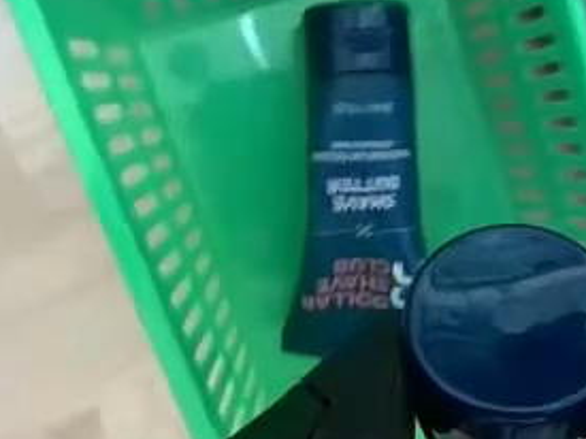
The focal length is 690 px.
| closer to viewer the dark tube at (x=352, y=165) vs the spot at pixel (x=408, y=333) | the spot at pixel (x=408, y=333) |
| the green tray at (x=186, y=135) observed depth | 206 millimetres |
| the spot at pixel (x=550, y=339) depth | 80 millimetres |
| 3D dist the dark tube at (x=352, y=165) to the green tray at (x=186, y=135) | 53 millimetres |
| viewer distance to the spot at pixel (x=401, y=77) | 181 millimetres |
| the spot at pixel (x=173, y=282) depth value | 164 millimetres |
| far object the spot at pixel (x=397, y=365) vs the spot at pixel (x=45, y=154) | the spot at pixel (x=45, y=154) |
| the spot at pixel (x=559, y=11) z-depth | 153 millimetres |
